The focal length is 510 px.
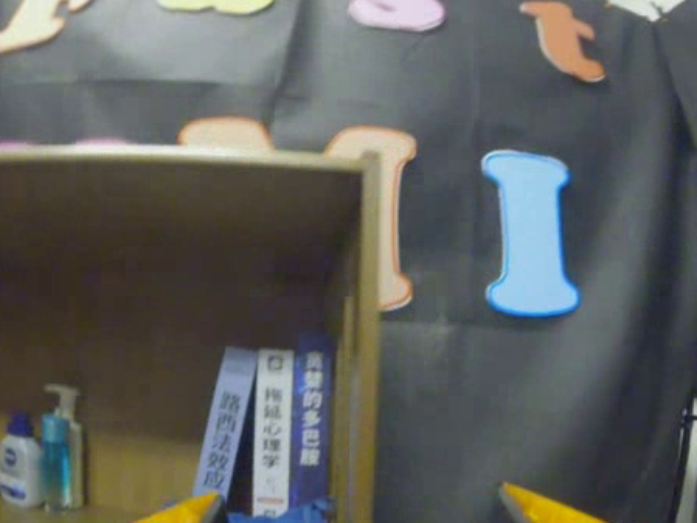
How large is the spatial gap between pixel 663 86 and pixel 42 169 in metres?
1.234

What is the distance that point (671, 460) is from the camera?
71.8 centimetres

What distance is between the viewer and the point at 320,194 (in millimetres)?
400

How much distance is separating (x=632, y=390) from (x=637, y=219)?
0.347m

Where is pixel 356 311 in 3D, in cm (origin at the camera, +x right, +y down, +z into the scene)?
(0.5, 3.9, 34.7)

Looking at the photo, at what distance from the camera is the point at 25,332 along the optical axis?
613mm

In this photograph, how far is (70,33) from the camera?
75.7cm

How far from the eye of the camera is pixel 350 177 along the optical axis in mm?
366

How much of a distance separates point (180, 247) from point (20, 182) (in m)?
0.210

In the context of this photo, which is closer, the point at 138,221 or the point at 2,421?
the point at 138,221

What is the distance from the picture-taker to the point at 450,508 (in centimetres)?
62.2

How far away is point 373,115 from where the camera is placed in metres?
0.800

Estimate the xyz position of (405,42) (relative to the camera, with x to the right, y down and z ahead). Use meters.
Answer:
(0.104, -0.476, 0.873)

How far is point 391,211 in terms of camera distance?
0.751m

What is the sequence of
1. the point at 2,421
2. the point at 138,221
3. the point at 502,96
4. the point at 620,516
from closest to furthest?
the point at 138,221
the point at 2,421
the point at 620,516
the point at 502,96

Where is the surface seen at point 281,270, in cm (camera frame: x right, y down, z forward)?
(-8.2, 1.2, 61.8)

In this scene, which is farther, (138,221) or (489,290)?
(489,290)

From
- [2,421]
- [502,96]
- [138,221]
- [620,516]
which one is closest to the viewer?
[138,221]

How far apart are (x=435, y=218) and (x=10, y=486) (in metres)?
0.737

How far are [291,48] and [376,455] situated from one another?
76.1cm

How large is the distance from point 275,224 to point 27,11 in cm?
85.7

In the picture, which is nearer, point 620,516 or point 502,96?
point 620,516

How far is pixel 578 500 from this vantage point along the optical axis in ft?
2.143
